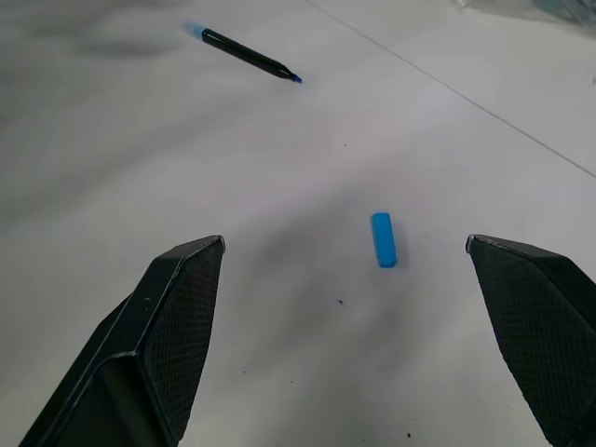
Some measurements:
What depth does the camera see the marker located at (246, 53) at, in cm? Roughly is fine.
Estimated at 30 cm.

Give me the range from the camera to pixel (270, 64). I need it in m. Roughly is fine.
Close to 0.30 m.

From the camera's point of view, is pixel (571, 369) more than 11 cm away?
Nope

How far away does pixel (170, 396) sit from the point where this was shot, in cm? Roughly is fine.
The depth is 7 cm.

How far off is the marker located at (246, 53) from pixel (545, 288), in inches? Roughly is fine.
Looks like 11 in.

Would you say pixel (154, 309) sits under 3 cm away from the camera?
Nope

